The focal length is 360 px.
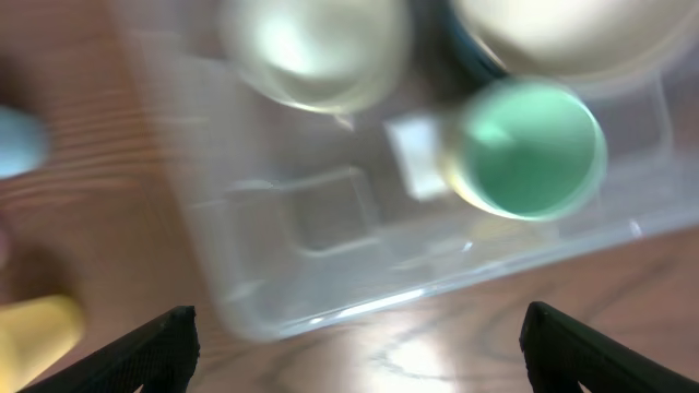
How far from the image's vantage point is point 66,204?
1.134 feet

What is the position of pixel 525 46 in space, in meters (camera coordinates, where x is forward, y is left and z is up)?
(0.299, -0.148, 0.128)

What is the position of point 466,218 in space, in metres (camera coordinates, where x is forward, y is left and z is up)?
(0.332, -0.108, -0.020)

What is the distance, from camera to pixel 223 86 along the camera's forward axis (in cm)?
33.3

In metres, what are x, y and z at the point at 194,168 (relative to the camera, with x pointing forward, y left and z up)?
(0.339, 0.150, 0.027)

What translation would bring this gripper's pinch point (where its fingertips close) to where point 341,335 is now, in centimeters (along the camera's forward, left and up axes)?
(24.9, 0.9, -10.1)

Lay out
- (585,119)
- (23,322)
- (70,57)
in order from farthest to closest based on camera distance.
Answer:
1. (70,57)
2. (23,322)
3. (585,119)

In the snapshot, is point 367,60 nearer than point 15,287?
Yes

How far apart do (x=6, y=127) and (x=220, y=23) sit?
0.205 metres

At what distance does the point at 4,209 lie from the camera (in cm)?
34.8

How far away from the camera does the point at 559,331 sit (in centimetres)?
7.3

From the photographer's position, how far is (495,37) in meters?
0.296

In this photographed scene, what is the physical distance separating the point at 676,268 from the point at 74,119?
0.589 meters

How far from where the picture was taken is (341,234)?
33.7 cm

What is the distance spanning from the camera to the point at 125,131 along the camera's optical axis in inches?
13.34

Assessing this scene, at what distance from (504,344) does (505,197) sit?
0.158 metres

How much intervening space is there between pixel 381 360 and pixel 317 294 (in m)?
0.091

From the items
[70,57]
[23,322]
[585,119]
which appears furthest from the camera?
[70,57]

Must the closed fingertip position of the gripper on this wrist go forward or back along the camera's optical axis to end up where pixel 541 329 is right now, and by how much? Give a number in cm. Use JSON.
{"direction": "back", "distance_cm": 1.7}

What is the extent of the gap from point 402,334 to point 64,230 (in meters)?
0.348

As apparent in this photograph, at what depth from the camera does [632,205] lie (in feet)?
1.067

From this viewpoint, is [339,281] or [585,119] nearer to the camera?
[585,119]

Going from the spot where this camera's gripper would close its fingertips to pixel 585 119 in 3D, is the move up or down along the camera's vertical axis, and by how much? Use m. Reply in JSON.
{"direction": "up", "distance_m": 0.078}

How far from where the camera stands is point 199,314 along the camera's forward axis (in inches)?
13.69

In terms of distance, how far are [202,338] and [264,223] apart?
0.435 ft

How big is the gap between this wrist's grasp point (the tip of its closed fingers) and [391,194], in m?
0.243
